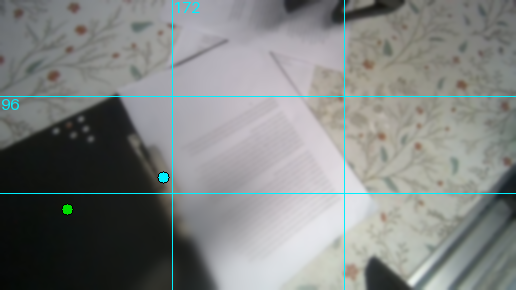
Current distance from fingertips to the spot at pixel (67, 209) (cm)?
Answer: ~26.7 centimeters
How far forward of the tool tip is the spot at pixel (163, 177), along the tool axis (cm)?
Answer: ~12.9 centimeters
